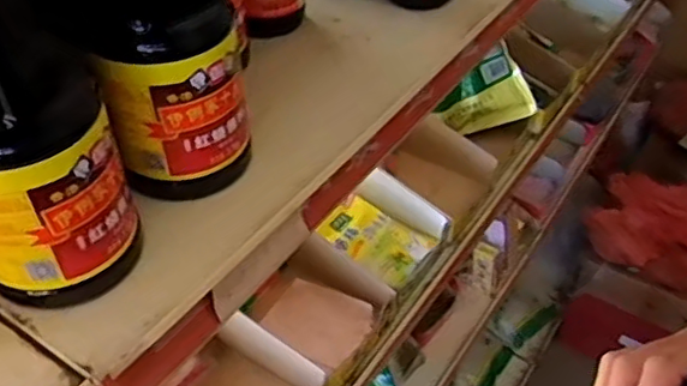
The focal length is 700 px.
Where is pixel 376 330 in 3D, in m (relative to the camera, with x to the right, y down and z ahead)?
(0.036, 0.147, 0.741)

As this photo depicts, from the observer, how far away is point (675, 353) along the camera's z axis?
32.4 cm

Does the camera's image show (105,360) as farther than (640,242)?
No

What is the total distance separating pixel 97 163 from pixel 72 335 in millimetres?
97

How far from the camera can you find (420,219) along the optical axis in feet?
2.763

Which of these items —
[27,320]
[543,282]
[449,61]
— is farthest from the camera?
[543,282]

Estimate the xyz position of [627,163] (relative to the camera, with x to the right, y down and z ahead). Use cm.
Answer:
(69.2, -7.2, 167.2)

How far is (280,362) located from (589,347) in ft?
3.671

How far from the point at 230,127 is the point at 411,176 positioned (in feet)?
1.771

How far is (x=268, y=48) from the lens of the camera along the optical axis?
23.75 inches

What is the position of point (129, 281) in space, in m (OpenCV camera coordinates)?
(-0.122, 0.050, 0.401)

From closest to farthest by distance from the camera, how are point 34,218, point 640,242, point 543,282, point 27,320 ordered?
point 34,218, point 27,320, point 640,242, point 543,282

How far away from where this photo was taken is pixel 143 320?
1.256ft

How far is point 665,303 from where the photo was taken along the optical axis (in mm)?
1413

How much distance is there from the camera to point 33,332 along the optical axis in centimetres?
37.5

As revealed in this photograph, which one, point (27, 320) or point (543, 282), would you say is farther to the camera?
point (543, 282)

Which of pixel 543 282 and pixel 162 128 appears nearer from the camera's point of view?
pixel 162 128

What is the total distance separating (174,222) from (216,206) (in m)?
0.028

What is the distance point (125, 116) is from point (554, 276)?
1399 millimetres

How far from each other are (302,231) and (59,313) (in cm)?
15.1

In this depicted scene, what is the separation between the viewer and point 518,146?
96.7 cm

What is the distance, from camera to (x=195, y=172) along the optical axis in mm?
429

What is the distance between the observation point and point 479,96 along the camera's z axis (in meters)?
0.957
